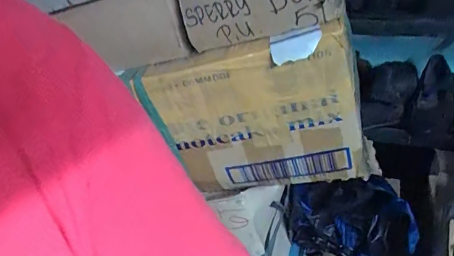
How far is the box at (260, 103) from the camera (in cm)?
50.0
